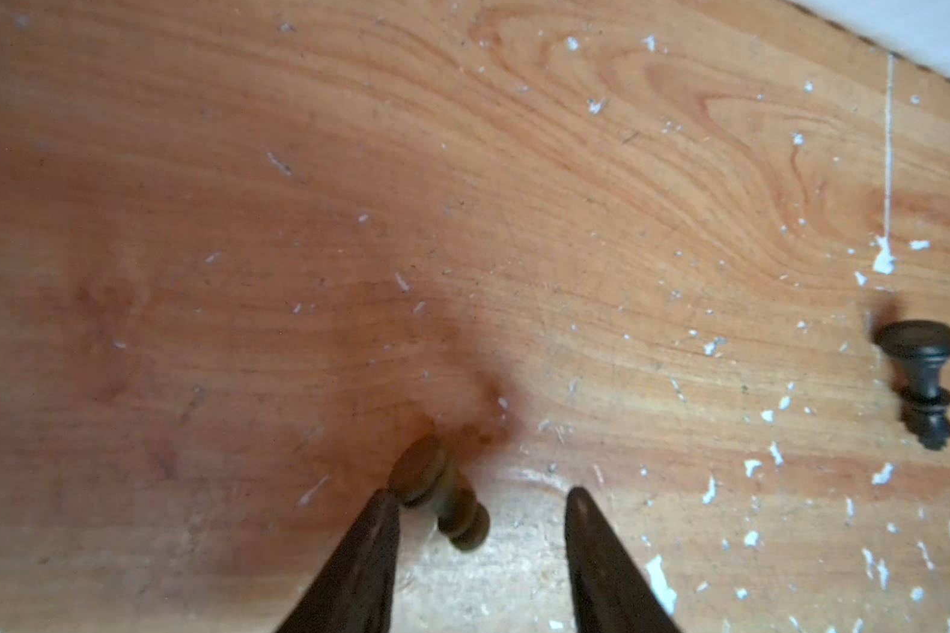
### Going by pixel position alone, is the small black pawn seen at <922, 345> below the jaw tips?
No.

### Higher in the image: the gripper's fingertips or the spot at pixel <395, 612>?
In the image, the gripper's fingertips appear higher than the spot at pixel <395, 612>.

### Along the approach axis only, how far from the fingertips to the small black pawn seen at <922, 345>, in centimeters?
Around 5 centimeters to go.

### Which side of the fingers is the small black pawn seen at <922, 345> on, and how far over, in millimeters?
Around 151 millimeters to the right.

